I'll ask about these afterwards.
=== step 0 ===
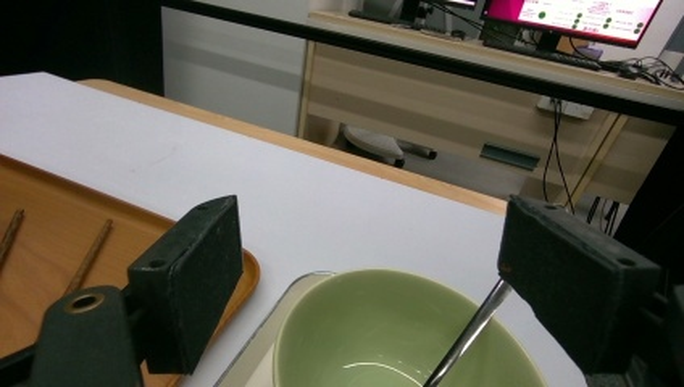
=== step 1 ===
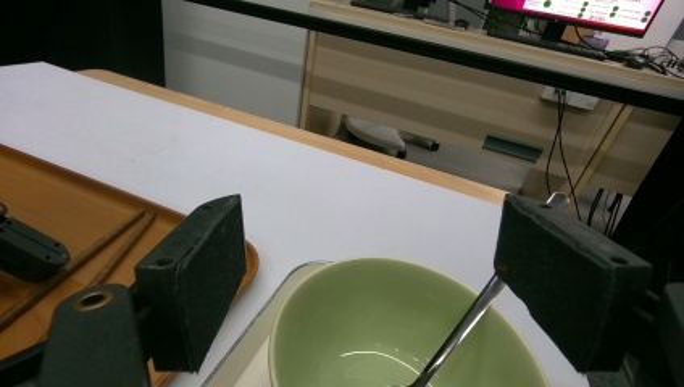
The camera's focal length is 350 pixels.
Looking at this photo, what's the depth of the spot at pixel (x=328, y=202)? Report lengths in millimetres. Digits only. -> 367
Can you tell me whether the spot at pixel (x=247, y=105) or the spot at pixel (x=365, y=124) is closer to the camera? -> spot at pixel (x=247, y=105)
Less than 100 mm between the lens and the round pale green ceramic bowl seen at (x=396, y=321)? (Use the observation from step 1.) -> No.
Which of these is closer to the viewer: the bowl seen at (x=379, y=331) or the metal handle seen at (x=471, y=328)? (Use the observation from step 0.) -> metal handle
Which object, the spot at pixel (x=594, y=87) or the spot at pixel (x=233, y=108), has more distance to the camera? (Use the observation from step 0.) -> spot at pixel (x=233, y=108)
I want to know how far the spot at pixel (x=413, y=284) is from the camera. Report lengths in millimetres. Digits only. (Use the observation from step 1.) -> 202
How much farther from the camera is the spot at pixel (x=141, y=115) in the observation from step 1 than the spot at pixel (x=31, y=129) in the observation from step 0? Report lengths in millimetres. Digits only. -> 63
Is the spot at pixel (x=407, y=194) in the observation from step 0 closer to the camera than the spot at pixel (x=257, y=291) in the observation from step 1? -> No.
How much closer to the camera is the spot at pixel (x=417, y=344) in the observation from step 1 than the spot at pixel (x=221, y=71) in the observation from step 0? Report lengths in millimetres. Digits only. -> 1386
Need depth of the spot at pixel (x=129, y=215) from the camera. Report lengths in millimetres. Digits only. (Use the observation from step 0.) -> 299
